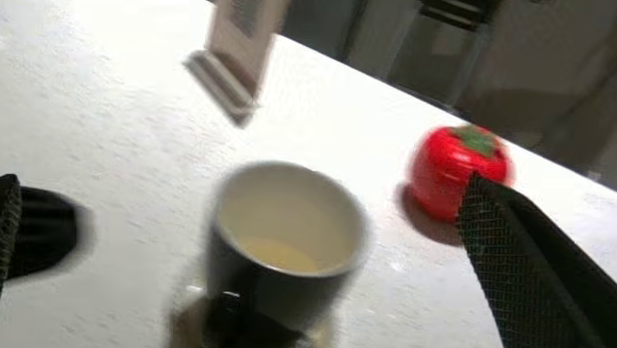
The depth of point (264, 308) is 346 mm.
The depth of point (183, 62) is 645 mm.
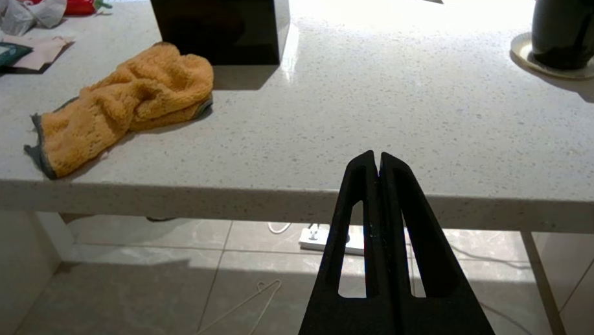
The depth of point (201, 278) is 1358 mm.
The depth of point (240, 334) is 1199 mm.
